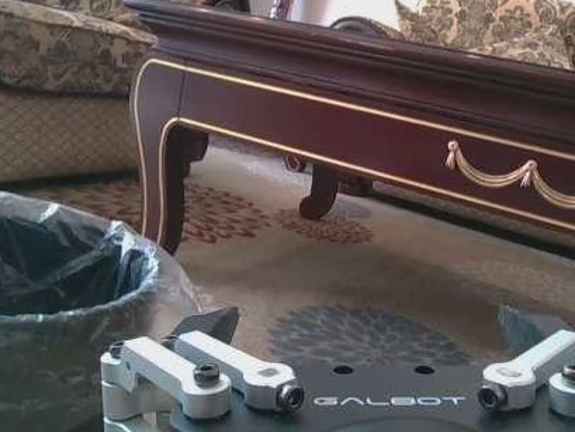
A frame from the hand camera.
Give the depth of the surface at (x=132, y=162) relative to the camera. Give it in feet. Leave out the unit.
5.6
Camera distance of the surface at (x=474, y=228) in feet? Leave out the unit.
6.4
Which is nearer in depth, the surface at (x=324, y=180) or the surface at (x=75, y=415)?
surface at (x=75, y=415)
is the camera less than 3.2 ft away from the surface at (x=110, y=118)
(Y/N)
N
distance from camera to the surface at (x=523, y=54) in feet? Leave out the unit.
6.9
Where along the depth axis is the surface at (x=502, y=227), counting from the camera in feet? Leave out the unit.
6.1
